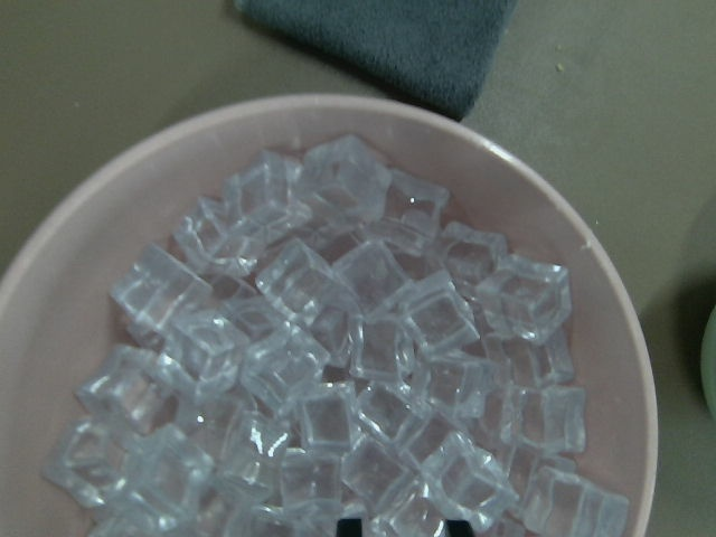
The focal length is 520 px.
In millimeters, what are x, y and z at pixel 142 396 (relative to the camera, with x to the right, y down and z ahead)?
(-76, 46, 181)

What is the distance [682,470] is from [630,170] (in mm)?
163

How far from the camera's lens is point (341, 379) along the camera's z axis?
0.650ft

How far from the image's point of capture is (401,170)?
17.9 cm

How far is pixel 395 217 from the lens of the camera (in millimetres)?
185

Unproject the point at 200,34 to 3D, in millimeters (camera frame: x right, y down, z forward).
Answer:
(-74, -108, 241)

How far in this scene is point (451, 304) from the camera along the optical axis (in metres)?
0.193

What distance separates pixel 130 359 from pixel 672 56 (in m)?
0.310

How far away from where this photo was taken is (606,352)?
173 millimetres

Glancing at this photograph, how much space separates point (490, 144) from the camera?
155 mm

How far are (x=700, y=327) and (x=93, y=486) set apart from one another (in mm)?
297

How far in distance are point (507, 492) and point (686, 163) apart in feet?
0.694

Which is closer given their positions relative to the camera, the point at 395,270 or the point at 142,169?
the point at 142,169

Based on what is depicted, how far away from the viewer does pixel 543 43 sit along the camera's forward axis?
0.270 m

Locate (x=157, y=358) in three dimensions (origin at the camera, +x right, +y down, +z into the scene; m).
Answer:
(-0.073, 0.033, 0.186)

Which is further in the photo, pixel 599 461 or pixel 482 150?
pixel 599 461

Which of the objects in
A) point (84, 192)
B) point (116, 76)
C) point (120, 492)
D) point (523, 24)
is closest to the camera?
point (84, 192)

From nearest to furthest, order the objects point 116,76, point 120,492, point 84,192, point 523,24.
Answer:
point 84,192 → point 120,492 → point 116,76 → point 523,24

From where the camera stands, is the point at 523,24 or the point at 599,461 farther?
the point at 523,24

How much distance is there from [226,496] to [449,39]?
21.9cm

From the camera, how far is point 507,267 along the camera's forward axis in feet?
0.615

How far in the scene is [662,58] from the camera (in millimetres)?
282
